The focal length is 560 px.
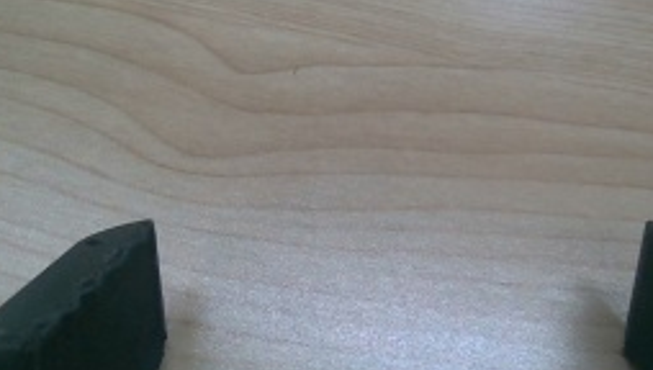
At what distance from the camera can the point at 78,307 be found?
2.59 inches

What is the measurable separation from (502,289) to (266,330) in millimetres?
46

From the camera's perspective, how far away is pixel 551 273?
10.7cm

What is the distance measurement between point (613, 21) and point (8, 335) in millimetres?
144

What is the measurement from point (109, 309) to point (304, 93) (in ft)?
0.238

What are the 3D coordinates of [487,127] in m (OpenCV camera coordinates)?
(0.036, -0.013, 0.124)

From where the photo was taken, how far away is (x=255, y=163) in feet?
0.398

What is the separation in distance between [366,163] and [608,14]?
0.076m

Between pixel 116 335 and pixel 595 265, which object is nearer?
pixel 116 335

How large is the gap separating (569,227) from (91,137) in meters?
0.104

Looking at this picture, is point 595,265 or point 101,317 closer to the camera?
point 101,317

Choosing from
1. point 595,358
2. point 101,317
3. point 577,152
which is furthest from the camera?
point 577,152

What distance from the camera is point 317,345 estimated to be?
0.101m

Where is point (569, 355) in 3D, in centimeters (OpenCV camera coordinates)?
(4.4, 3.1, 9.9)

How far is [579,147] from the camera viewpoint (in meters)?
0.121

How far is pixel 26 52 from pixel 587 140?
0.438ft

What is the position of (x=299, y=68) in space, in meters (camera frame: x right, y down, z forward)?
(-0.006, -0.027, 0.134)

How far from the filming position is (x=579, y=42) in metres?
0.136

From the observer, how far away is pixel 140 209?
117mm

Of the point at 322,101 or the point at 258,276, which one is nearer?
the point at 258,276

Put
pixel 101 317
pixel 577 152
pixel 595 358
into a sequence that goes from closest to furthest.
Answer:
pixel 101 317
pixel 595 358
pixel 577 152

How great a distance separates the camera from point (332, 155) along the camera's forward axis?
4.79 inches

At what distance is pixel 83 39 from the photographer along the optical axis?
0.141 metres
